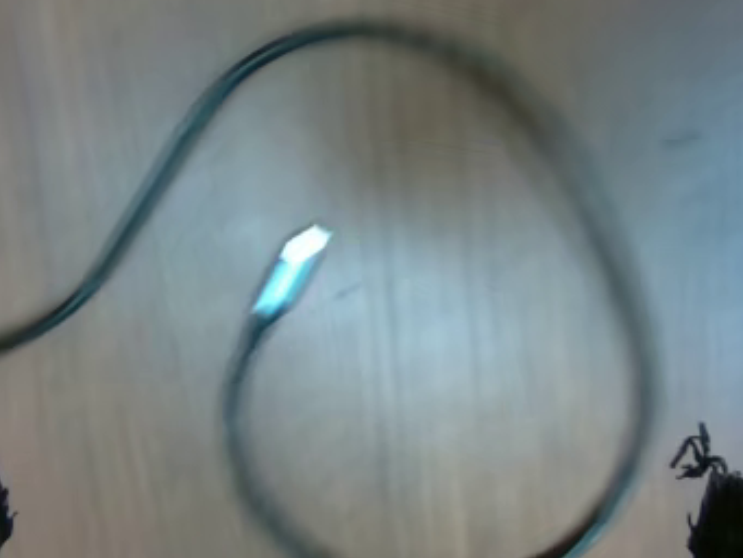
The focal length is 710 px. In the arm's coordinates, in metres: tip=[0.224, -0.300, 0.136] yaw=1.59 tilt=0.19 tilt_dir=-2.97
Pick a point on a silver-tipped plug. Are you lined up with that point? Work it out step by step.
Silver-tipped plug: at (301, 251)
Spot straight below the gripper: (370, 253)
Offset right in the picture ≈ -0.023 m
Offset up in the picture ≈ -0.001 m
Picture right, in the arm's axes = (cos(yaw), sin(yaw)) = (cos(1.59), sin(1.59)) = (-0.019, 1.000)
Picture up, in the arm's axes = (-sin(yaw), cos(yaw)) = (-1.000, -0.019)
Move = offset right * picture right + offset up * picture up = -0.023 * (-0.019, 1.000) + (-0.001) * (-1.000, -0.019) = (0.001, -0.023) m
Target = tip + move = (0.224, -0.300) + (0.001, -0.023) = (0.225, -0.323) m
Distance to move = sqrt(0.001^2 + (-0.023)^2) = 0.023 m
Lined up (within 0.02 m)? 0.023 >= 0.02, so no
